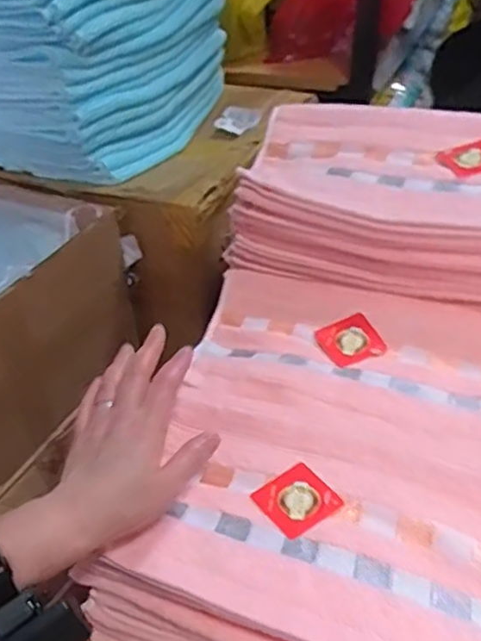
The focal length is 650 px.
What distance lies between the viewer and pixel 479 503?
17.69 inches

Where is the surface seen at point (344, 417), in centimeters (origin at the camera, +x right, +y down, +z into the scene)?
(8.2, 8.0, 52.3)

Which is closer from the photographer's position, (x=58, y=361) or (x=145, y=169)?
(x=58, y=361)

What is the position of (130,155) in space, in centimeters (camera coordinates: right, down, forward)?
(-14.5, -20.6, 89.0)

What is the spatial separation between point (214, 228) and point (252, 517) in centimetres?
42.3

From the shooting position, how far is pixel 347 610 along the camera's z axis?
385mm

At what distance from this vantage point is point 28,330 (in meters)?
0.665

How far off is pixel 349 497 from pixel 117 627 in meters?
0.201

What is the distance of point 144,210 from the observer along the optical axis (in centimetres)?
78.5

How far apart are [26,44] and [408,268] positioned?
47.4 cm

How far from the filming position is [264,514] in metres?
0.453

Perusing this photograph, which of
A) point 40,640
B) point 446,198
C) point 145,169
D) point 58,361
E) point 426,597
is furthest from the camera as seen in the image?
point 145,169

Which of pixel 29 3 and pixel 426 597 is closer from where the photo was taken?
pixel 426 597

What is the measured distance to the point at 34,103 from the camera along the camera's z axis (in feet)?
2.664

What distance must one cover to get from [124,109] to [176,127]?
0.107 m

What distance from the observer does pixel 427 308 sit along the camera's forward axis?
0.642 meters

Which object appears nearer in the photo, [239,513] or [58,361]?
[239,513]

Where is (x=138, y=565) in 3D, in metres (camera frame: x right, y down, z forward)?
(-0.066, 0.160, 0.401)

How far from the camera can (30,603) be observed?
345 millimetres

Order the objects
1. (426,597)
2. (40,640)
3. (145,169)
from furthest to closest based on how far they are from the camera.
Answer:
(145,169)
(426,597)
(40,640)

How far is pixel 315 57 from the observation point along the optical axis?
122.4cm

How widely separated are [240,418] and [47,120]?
48.9 centimetres

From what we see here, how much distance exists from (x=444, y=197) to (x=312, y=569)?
371 millimetres
